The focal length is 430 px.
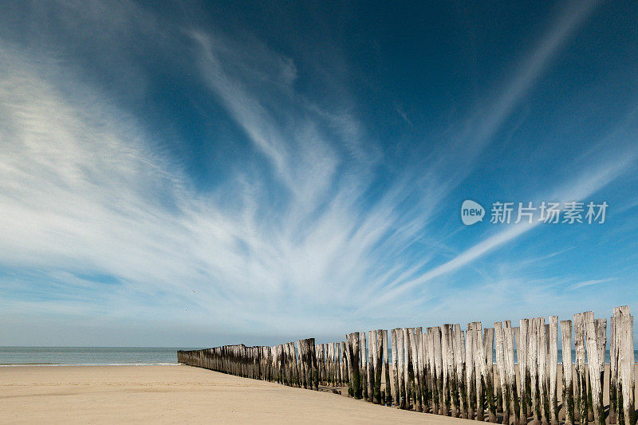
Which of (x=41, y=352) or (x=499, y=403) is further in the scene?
(x=41, y=352)

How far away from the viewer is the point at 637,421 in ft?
18.4

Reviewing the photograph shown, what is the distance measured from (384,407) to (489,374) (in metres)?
2.56

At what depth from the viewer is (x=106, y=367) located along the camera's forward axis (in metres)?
29.2

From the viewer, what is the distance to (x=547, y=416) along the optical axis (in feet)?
20.2

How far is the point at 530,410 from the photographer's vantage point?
666cm

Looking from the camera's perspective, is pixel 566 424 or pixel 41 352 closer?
pixel 566 424

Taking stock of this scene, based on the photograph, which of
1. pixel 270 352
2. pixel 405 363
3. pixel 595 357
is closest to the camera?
pixel 595 357

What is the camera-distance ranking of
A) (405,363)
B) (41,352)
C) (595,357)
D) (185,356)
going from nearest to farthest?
(595,357) → (405,363) → (185,356) → (41,352)

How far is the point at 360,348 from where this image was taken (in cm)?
1028

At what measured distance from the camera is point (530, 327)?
637 cm

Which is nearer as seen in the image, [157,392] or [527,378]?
[527,378]

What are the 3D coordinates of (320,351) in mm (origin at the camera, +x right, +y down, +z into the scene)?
(35, 4081, 12648)

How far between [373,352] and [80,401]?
5801 mm

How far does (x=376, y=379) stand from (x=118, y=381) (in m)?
9.58

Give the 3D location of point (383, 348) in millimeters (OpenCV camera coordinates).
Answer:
(1426, 2993, 9438)

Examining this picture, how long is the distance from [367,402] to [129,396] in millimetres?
4934

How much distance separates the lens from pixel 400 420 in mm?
6332

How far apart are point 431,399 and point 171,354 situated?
244 feet

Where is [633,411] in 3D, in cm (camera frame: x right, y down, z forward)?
(392, 248, 536)

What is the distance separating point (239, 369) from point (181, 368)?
30.3 feet

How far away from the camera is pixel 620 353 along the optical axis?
5.51m

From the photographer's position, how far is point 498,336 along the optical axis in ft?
22.1
